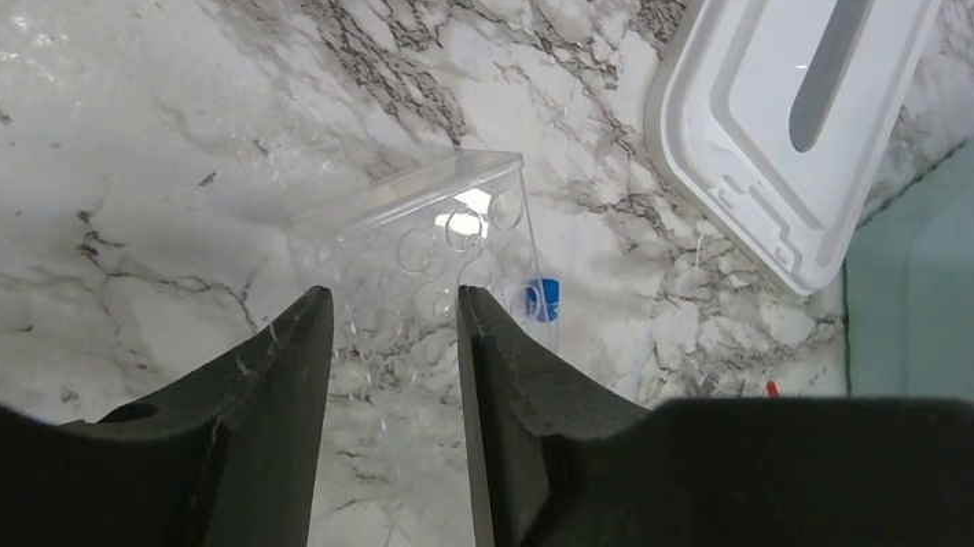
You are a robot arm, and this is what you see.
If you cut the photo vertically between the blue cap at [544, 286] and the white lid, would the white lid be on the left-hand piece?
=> no
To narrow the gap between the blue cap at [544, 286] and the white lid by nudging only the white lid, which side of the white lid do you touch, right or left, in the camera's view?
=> right
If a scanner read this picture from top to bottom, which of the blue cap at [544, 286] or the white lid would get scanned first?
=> the white lid
